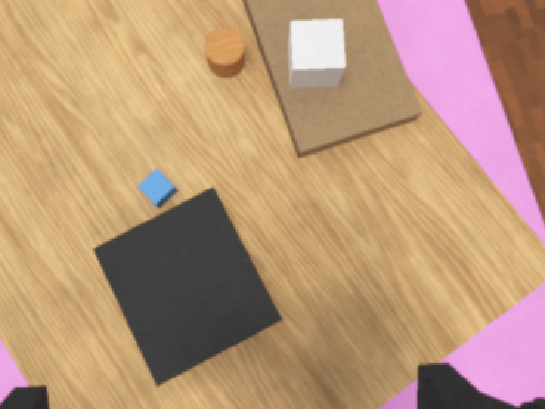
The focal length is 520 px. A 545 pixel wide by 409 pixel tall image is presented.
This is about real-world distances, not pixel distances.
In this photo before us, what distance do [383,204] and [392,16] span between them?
0.175 metres

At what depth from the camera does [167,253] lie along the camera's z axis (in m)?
0.426

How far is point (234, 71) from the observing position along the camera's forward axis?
45.8 cm

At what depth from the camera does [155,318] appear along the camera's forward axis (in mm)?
418

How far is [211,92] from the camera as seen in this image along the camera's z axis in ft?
1.534

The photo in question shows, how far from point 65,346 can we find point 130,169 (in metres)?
0.160

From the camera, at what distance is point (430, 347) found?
444mm

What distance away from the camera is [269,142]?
46.3 centimetres

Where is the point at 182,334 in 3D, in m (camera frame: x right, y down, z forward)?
(-0.073, 0.104, 0.417)

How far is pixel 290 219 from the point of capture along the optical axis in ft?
1.491

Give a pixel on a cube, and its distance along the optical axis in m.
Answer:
[157, 188], 0.431 m

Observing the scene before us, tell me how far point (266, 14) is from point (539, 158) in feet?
2.922

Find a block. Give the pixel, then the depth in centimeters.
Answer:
[316,53], 40.7 centimeters

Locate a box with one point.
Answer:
[186,285]

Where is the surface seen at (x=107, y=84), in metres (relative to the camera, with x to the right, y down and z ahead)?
(-0.152, -0.110, 0.465)

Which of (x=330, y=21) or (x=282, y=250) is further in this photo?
(x=282, y=250)

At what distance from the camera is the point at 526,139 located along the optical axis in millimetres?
1141

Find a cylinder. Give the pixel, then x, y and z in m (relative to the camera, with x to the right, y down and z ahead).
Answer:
[225, 52], at (-0.041, -0.130, 0.440)

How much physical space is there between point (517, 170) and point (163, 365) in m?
0.342
